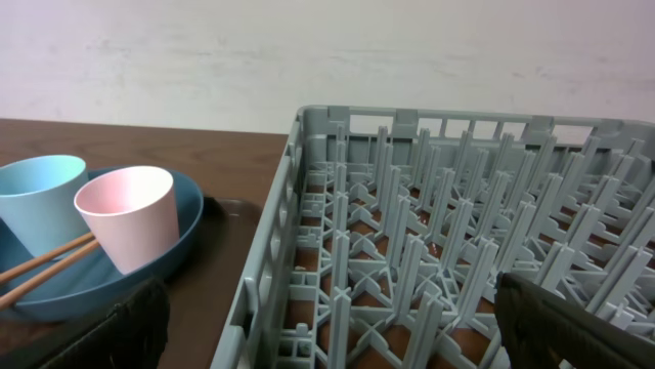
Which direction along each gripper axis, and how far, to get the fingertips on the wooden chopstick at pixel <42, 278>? left 8.4 in, down 3.8 in, forward 4.8 in
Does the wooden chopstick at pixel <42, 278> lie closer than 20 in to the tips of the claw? yes
